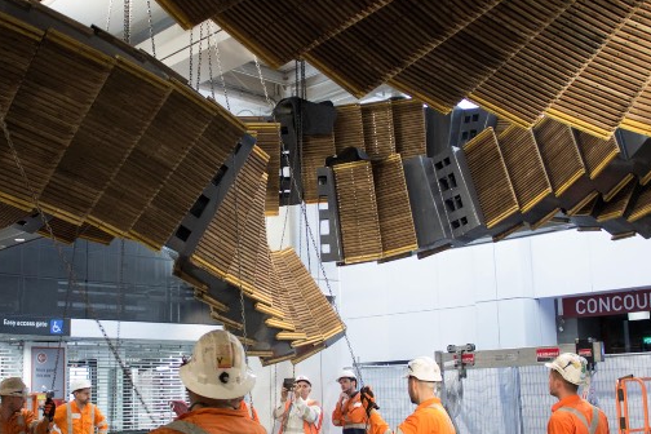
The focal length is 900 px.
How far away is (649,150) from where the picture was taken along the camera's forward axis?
6961mm

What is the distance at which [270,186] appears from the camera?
7.92 meters

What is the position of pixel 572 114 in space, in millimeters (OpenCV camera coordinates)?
(1432, -595, 5341)

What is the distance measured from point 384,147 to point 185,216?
231 centimetres

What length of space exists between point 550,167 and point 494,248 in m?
13.0

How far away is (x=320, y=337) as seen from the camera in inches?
368

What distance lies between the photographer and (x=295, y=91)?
43.0ft

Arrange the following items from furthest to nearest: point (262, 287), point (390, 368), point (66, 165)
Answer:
point (390, 368)
point (262, 287)
point (66, 165)

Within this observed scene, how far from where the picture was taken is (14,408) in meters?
7.54

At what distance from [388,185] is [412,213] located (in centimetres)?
33

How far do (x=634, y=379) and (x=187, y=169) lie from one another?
724 cm

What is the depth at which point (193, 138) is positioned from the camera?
237 inches

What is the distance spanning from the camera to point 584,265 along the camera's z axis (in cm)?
1936

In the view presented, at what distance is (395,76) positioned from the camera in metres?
5.10

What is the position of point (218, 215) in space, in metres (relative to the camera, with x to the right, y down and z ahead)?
(-0.81, -0.01, 6.75)

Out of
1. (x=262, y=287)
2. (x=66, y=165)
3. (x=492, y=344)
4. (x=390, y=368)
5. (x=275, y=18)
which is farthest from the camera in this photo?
(x=492, y=344)

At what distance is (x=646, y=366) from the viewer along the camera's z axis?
1357cm

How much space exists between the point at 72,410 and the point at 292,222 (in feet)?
13.2

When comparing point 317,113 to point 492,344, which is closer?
point 317,113

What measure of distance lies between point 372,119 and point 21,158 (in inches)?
140

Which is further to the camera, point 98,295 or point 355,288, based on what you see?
point 355,288

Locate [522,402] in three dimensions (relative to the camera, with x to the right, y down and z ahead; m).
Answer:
(3.06, 2.89, 14.12)

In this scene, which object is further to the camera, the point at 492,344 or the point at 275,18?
the point at 492,344
